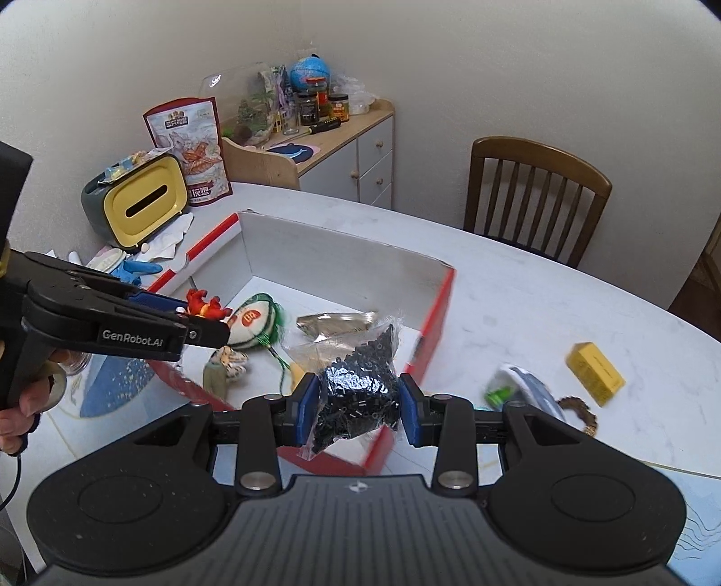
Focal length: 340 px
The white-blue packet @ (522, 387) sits 27 centimetres from the camera.
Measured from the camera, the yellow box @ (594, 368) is 31 centimetres away.
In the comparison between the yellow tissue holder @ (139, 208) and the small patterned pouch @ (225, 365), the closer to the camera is the small patterned pouch.
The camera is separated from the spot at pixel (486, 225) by 106 centimetres.
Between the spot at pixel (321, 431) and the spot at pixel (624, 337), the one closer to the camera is the spot at pixel (321, 431).
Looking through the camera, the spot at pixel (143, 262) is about 48 centimetres away.
